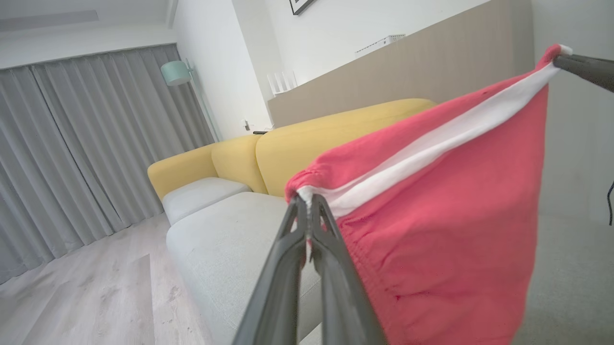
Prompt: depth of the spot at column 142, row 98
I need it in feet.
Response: 9.5ft.

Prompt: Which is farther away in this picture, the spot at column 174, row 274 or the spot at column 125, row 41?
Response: The spot at column 125, row 41.

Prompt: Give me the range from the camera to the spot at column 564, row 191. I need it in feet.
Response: 2.7ft.

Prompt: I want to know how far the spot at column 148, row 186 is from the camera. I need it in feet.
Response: 9.8ft.

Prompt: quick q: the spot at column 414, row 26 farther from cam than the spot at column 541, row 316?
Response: Yes.

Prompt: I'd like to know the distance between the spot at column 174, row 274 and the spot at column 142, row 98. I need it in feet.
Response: 8.2ft.

